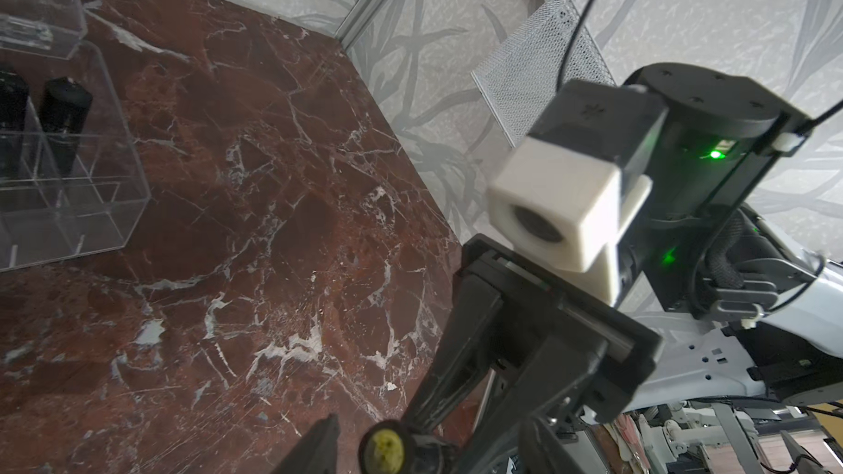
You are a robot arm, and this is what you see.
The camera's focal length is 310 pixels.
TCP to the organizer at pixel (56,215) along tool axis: 6.0 inches
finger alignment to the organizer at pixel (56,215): Left by 10.5 inches / up by 0.5 inches
